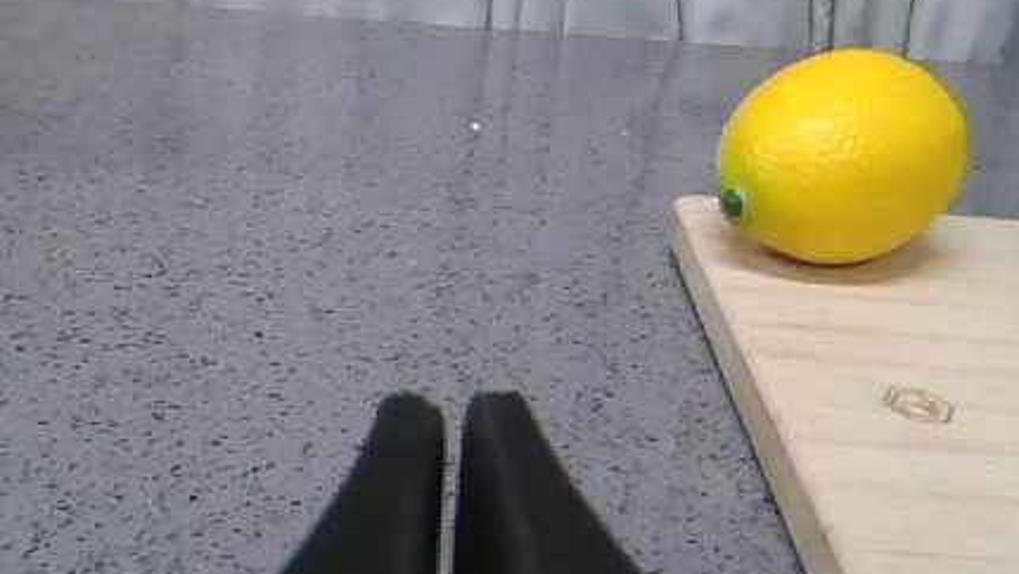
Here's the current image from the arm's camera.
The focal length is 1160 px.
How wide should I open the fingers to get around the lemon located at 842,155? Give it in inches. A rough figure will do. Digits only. 3
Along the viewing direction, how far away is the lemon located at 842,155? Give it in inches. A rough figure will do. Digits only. 14
